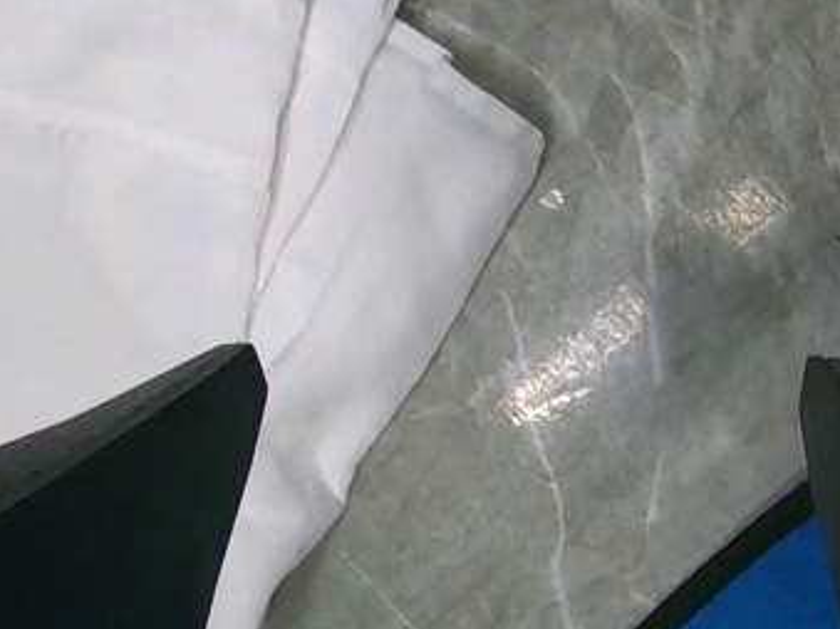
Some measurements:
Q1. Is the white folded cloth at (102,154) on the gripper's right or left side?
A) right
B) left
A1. B

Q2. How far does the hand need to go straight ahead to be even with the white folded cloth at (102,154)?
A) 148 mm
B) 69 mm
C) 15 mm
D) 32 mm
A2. A

